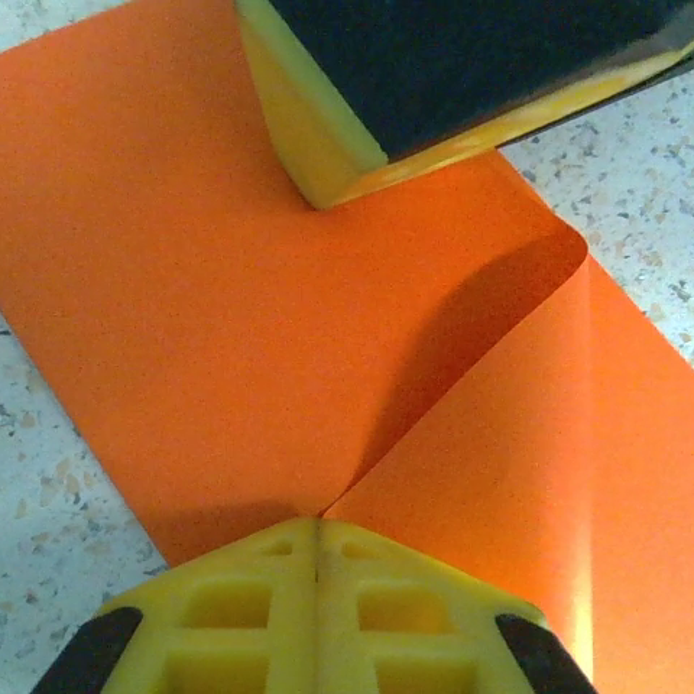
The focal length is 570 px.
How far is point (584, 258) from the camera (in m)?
0.11
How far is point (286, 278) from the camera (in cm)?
10.7
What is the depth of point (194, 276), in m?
0.11
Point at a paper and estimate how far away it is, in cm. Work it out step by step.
Pixel: (417, 357)
Edge pixels: (159, 546), (548, 209)
Size in the image = √((548 - 159)² + (546 - 209)²) = 515 px
Real size ≈ 9.8 cm
Distance from the camera = focal length × real size / size in the image = 570 × 9.8 / 515 = 10.8 cm
